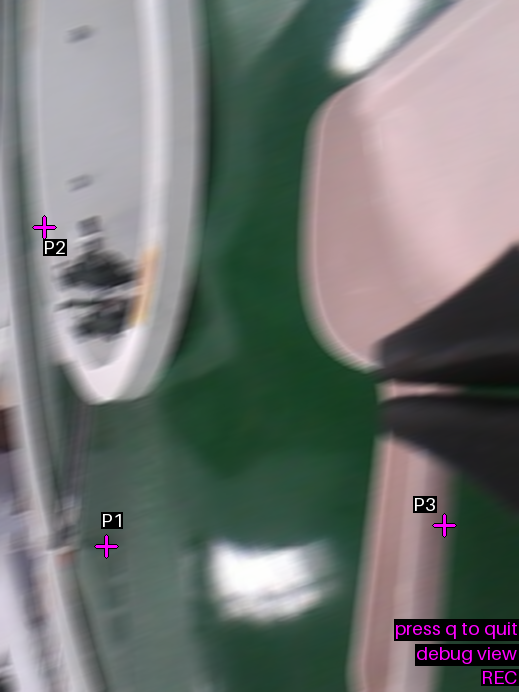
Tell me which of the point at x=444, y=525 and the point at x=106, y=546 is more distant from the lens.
the point at x=106, y=546
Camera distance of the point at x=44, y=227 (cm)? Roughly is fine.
115 cm
